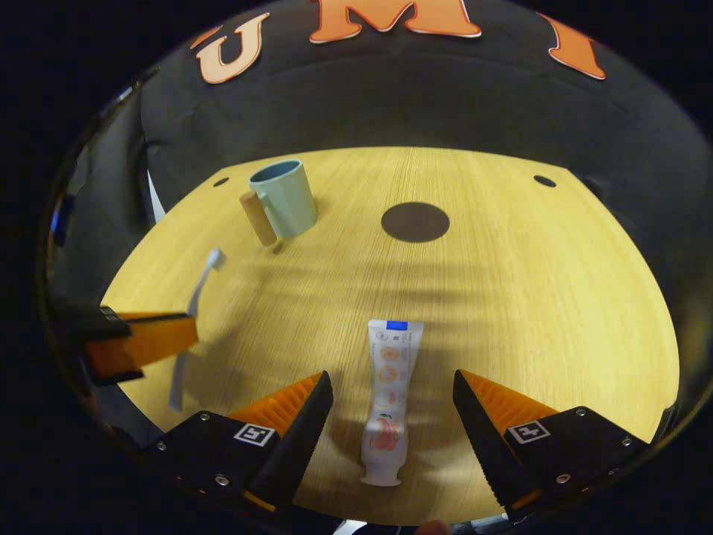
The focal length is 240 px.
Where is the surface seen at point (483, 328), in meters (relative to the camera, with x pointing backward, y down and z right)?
(-0.179, 0.060, 0.110)

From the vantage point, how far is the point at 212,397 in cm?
16.8

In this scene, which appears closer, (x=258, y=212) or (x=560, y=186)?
(x=258, y=212)

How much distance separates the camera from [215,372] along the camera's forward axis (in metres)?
0.187

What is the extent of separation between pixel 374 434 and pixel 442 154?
555 mm

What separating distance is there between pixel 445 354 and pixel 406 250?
0.135m

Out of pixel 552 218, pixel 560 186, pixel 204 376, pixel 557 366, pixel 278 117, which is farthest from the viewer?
pixel 278 117

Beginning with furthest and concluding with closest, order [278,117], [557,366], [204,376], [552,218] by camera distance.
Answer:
1. [278,117]
2. [552,218]
3. [204,376]
4. [557,366]

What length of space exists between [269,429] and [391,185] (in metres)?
0.386

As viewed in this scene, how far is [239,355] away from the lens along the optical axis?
0.650 ft

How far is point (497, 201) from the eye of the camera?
305mm

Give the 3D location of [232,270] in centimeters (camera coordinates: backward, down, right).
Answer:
(-28.4, 0.3, -16.4)

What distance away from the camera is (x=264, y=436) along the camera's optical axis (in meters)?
0.064

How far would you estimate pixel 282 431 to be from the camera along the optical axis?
0.076m

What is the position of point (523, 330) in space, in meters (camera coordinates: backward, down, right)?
(-0.168, 0.064, 0.148)

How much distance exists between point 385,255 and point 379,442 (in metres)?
0.203

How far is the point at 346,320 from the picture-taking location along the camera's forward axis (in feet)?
0.688

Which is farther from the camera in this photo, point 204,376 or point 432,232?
point 432,232

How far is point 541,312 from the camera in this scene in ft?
0.572

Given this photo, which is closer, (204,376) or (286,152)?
(204,376)

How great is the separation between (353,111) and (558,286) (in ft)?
1.837

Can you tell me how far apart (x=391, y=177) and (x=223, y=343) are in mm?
381

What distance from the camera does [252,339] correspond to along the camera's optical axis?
20.9cm
